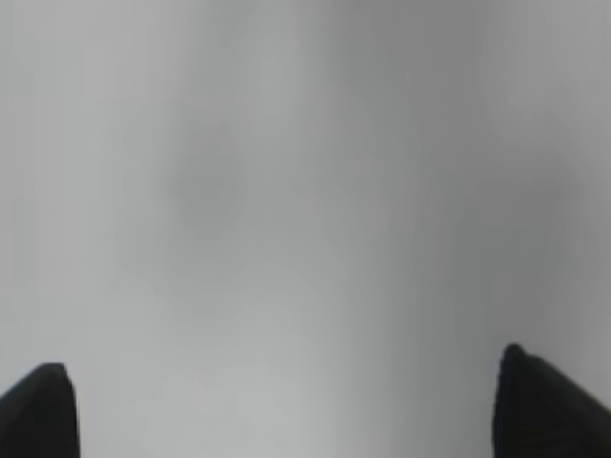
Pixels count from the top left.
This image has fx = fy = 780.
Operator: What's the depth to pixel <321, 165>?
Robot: 0.235 metres
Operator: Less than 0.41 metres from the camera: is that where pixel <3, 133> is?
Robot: yes
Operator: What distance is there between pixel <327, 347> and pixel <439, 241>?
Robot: 0.046 metres
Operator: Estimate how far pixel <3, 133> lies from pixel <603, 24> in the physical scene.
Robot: 0.182 metres
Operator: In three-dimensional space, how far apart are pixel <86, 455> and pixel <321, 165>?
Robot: 0.111 metres
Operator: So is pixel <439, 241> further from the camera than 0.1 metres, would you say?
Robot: yes
